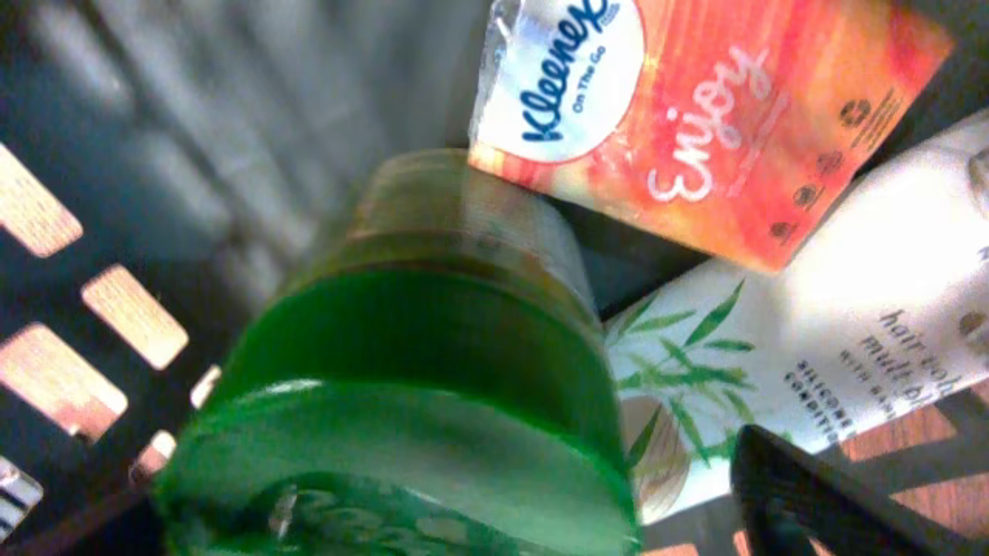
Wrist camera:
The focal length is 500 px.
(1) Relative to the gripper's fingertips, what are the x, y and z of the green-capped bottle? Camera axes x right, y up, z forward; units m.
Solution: -0.010, 0.017, -0.039
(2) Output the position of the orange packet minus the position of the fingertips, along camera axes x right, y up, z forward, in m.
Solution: 0.038, 0.065, -0.001
